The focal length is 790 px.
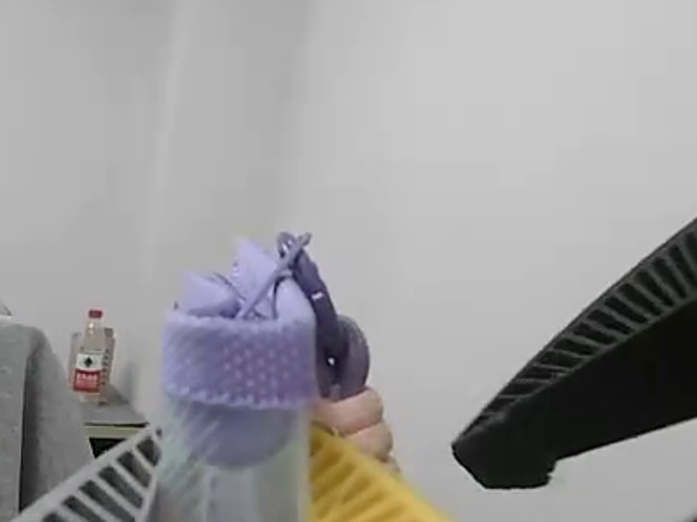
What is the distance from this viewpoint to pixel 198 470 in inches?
3.95

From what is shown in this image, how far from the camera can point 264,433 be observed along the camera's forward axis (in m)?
0.100

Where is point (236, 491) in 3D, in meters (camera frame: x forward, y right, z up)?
(0.100, -0.014, -0.029)

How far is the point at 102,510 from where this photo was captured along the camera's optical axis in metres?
0.097

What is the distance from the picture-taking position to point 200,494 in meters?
0.100

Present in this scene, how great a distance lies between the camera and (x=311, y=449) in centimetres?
11.6

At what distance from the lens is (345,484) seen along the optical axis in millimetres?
108

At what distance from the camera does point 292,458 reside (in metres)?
0.103

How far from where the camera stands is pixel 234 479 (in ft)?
0.328
